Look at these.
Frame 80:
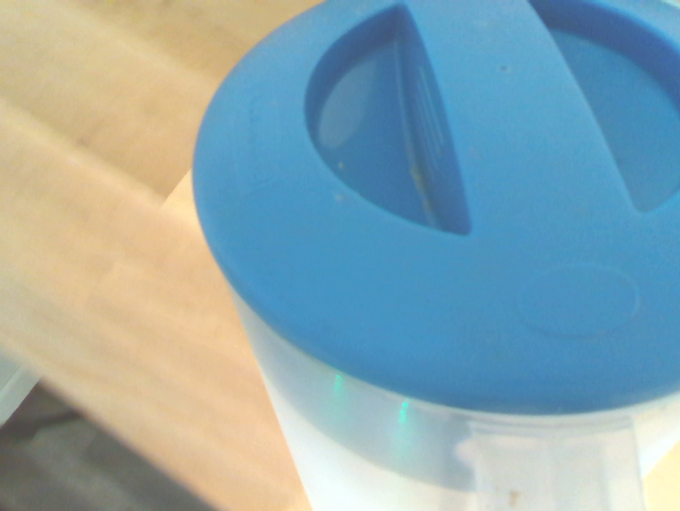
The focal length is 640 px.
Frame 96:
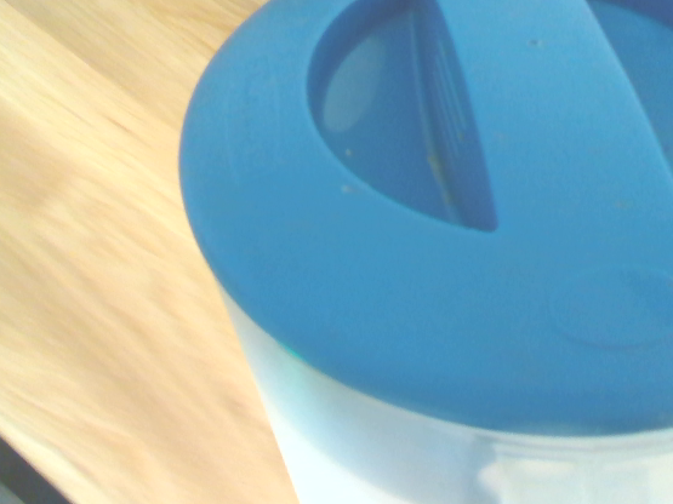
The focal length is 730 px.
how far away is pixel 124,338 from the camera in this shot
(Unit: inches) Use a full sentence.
Pixel 124,338 sits 17.9 in from the camera.
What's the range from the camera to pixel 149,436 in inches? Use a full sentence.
Pixel 149,436 has a depth from the camera of 17.5 in.
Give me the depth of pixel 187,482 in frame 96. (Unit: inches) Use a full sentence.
As far as I can tell, pixel 187,482 in frame 96 is 17.2 in from the camera.
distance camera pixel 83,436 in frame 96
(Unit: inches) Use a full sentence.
The camera is separated from pixel 83,436 in frame 96 by 17.5 in.
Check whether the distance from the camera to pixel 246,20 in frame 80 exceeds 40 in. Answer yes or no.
no
